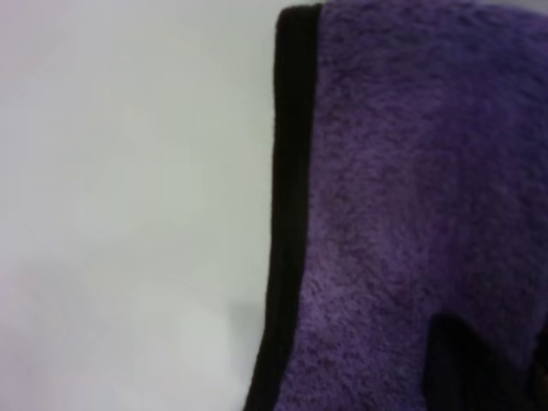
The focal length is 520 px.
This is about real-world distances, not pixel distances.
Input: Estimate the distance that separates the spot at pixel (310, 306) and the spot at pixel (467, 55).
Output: around 68 millimetres
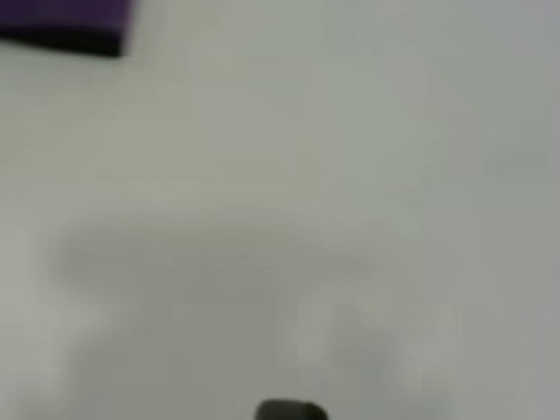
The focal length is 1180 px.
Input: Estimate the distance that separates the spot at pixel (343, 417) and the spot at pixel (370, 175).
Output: around 95 millimetres
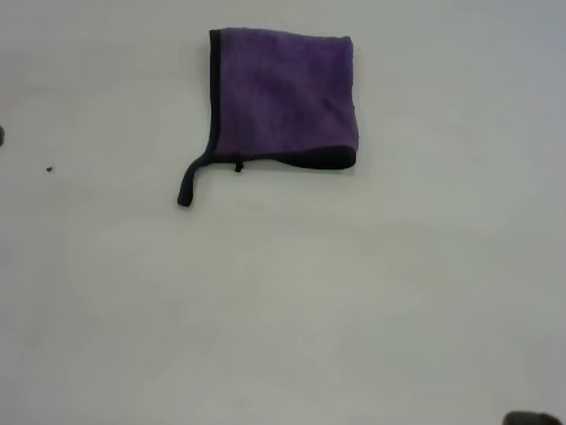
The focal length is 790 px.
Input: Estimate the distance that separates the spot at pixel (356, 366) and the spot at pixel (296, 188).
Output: around 140 millimetres
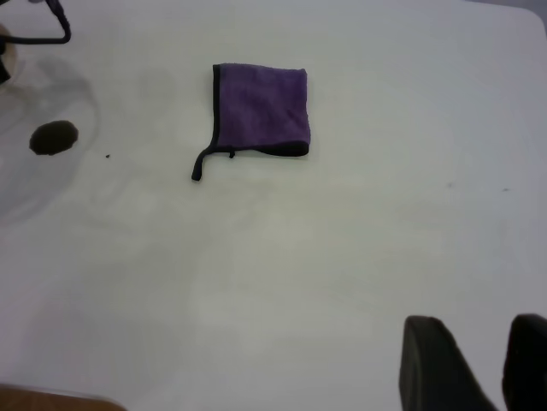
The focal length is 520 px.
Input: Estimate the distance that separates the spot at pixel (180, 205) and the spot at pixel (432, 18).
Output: around 422 millimetres
